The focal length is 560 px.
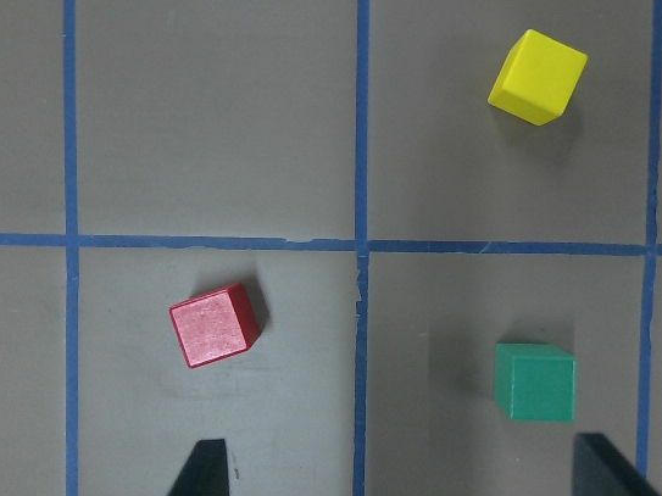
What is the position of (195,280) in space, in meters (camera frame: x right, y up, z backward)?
(-0.110, -0.027, -0.464)

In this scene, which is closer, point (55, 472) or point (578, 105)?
point (578, 105)

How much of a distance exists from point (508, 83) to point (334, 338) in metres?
0.239

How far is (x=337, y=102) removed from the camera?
1.475 ft

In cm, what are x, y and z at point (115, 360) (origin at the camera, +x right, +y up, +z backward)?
(-17.7, -9.2, -47.1)

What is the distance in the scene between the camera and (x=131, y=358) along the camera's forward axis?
47.0 cm

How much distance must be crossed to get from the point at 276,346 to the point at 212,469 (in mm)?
335

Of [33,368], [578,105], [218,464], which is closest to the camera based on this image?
[218,464]

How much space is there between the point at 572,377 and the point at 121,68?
0.422 meters

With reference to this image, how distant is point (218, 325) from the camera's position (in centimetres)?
41.7

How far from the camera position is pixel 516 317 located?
1.505ft

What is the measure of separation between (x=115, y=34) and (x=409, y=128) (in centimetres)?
24.4

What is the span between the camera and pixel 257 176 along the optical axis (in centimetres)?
45.6

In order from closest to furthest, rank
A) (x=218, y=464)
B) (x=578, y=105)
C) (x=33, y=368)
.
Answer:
1. (x=218, y=464)
2. (x=578, y=105)
3. (x=33, y=368)

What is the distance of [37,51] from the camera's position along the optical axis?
45.3 centimetres

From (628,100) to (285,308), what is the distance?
0.324 meters

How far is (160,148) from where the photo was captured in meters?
0.456

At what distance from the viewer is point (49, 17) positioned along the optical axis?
45.1 centimetres

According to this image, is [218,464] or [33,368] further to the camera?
[33,368]

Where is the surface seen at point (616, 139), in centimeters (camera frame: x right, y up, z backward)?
(23.0, 8.8, -44.5)

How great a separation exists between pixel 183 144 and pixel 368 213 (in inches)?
6.24

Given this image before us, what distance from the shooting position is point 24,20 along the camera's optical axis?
0.452 metres

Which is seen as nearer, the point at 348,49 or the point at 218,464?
the point at 218,464
